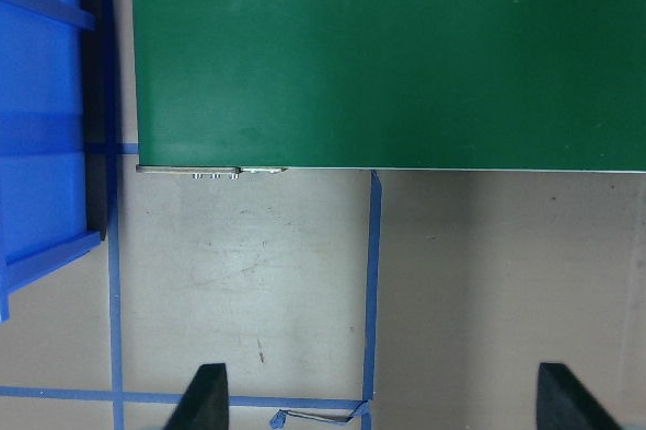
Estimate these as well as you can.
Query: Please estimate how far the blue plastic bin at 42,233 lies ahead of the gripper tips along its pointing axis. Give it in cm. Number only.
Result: 22.8
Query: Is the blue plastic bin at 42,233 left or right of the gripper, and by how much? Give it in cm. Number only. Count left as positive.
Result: 24.9
